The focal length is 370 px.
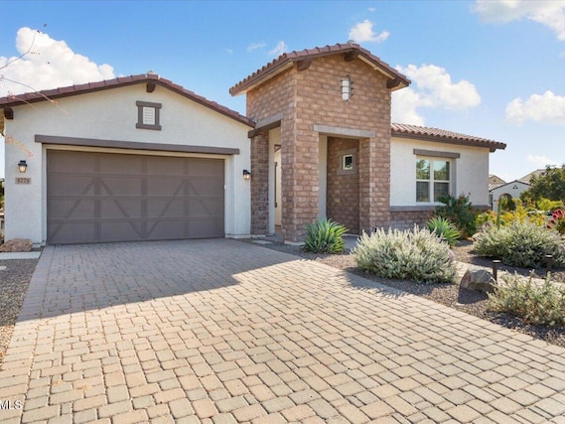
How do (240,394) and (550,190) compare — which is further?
(550,190)

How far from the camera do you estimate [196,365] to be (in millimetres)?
3102

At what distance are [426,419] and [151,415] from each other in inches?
70.6

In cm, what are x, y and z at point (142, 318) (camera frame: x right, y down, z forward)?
(-162, 123, 421)

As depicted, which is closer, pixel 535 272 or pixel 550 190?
pixel 535 272

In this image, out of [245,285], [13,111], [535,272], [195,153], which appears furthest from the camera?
[195,153]

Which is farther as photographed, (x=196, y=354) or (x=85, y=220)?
(x=85, y=220)

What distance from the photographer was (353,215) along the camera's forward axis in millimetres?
12157

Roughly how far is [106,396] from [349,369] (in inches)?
74.2

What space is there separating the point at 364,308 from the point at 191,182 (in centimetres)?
816

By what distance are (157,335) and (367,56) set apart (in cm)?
952

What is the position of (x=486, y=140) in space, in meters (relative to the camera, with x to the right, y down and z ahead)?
(7.73, -2.73, 14.36)

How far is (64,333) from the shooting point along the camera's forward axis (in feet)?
12.3

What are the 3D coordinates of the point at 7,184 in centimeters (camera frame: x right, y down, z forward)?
(-694, -70, 907)

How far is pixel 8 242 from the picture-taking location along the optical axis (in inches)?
348

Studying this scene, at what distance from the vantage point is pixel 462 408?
259 centimetres

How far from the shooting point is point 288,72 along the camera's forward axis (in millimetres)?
10105

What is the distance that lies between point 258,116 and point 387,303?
8.34 m

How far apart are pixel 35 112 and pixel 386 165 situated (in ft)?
32.5

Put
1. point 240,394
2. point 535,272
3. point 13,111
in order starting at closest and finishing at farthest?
point 240,394 → point 535,272 → point 13,111

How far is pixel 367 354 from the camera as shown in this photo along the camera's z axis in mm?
3418

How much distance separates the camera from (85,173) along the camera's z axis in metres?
10.3

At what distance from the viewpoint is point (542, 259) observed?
24.2 feet
